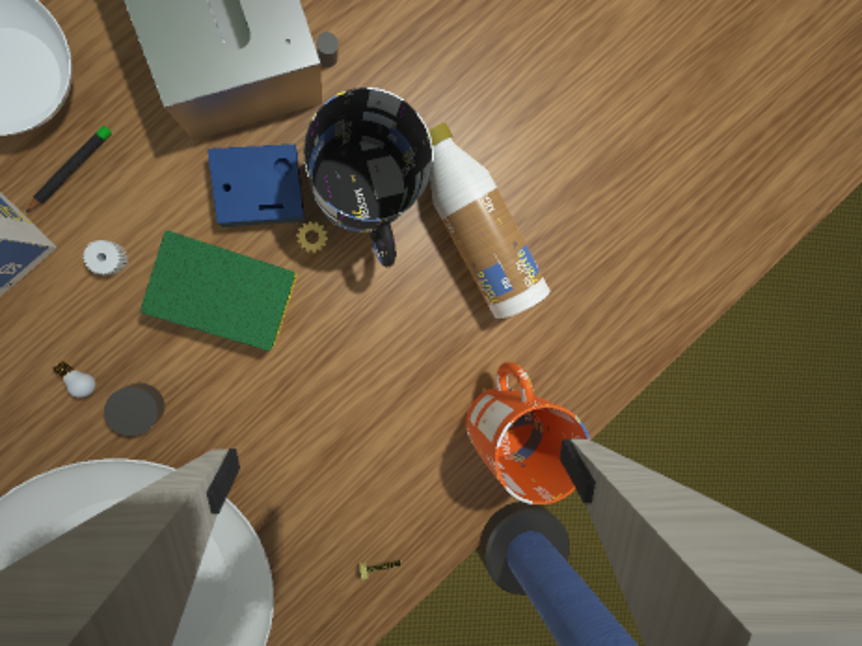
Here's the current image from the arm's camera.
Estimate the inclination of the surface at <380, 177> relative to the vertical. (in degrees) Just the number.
90
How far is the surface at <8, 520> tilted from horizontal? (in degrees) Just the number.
32
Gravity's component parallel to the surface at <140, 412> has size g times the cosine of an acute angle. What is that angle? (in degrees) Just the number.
90
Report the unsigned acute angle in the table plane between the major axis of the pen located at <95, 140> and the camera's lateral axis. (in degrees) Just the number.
47
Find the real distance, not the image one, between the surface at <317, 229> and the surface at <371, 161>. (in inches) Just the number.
3
